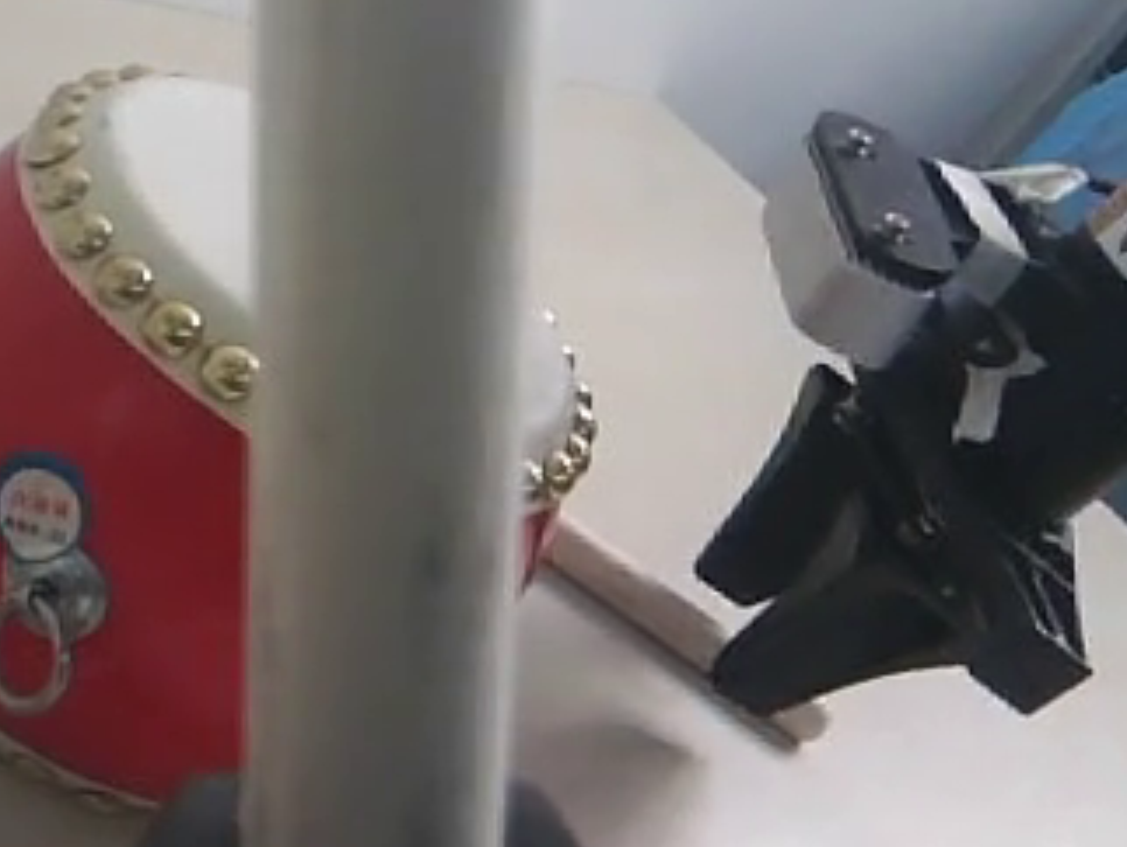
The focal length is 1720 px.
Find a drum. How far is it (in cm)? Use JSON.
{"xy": [85, 523], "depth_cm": 28.5}
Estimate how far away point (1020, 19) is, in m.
1.263
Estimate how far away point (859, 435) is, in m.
0.431
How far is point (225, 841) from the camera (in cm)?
10.3
